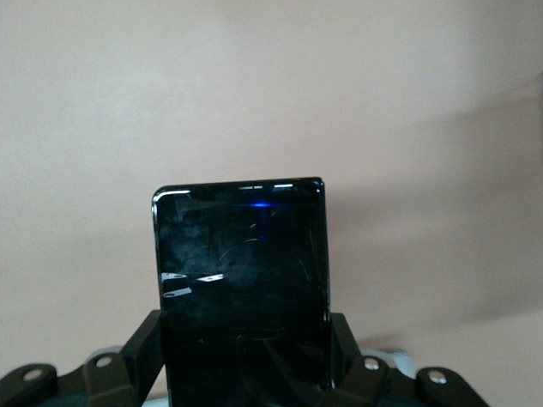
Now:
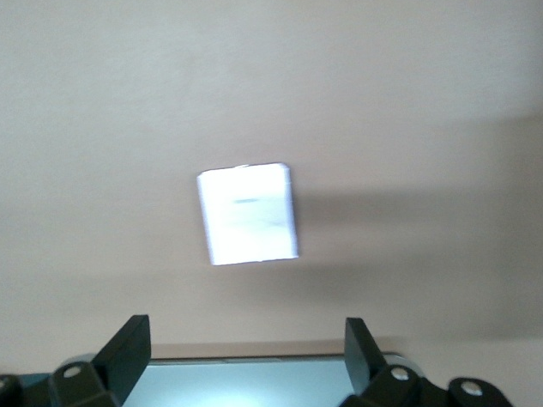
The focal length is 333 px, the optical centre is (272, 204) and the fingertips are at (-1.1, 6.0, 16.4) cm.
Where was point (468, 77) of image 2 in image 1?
[418, 82]
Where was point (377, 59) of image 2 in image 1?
[334, 77]
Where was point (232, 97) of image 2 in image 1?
[204, 129]
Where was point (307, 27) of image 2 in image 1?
[263, 57]
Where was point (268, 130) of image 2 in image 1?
[244, 154]
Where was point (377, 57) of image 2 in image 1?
[332, 75]
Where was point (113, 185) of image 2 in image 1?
[99, 228]
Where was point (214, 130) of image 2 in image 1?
[192, 161]
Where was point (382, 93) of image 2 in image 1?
[343, 106]
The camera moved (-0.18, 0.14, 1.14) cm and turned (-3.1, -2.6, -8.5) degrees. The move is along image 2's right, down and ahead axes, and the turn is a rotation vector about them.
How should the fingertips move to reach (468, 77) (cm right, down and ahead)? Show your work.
Match in image 1: (418, 82)
Lens distortion: small
With the camera's turn undone = (418, 82) rotated by (3.1, 2.6, 8.5) degrees = (458, 83)
Disparity in x = 458 − 468 = -10 px
Pixels from centre = 458 − 272 = 186 px
Depth = (focal length × move right − pixels from centre × move ahead) / disparity = (333 × (-0.18) − 186 × 1.14) / (-10) = (-59.94 − 212.04) / (-10) = -271.98 / (-10) = 27.2 cm
Right of the camera ≈ 16.2 cm
Down from the camera ≈ -10.5 cm
From the fingertips = (right, down, depth) − fingertips = (16.2, -10.5, 27.2) − (-1.1, 6.0, 16.4) = (17.3, -16.5, 10.8) cm
If I closed now, would that point be between the fingertips? no
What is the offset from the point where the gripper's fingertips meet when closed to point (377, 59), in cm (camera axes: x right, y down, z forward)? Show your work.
Match in image 1: (334, 77)
Lens distortion: small
With the camera's turn undone = (334, 77) rotated by (3.1, 2.6, 8.5) degrees = (371, 67)
Disparity in y = 67 − 59 = 8 px, too small to triangulate
Estimated depth ≈ 27.6 cm
Right of the camera = (x − centre x) × depth / focal length = (377 − 272) × 27.6 / 333 = 8.7 cm
Down from the camera = (y − centre y) × depth / focal length = (59 − 204) × 27.6 / 333 = -12.0 cm
From the fingertips = (right, down, depth) − fingertips = (8.7, -12.0, 27.6) − (-1.1, 6.0, 16.4) = (9.8, -18.0, 11.2) cm
If I closed now, would that point be between the fingertips? no
